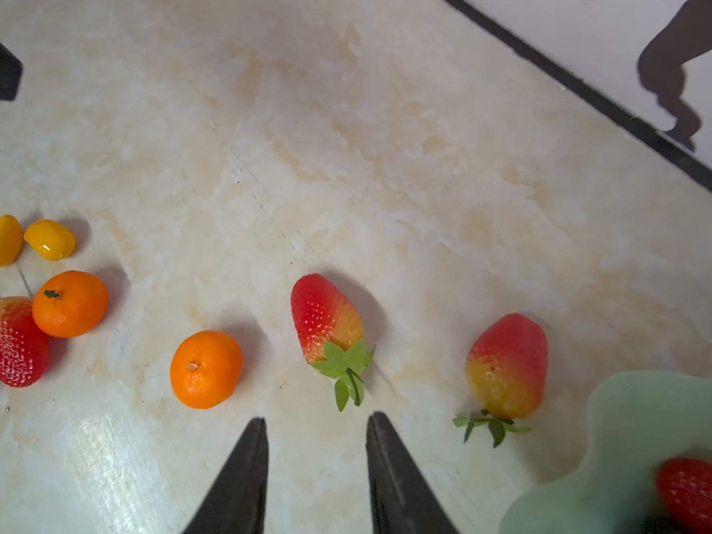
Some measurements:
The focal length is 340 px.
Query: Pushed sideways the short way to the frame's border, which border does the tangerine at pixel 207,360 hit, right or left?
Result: left
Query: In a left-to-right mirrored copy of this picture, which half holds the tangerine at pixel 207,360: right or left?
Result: right
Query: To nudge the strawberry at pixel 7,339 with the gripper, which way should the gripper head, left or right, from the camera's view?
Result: left
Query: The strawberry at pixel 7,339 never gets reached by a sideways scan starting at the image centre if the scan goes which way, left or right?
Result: right
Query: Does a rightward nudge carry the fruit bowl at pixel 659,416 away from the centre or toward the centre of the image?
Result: away from the centre
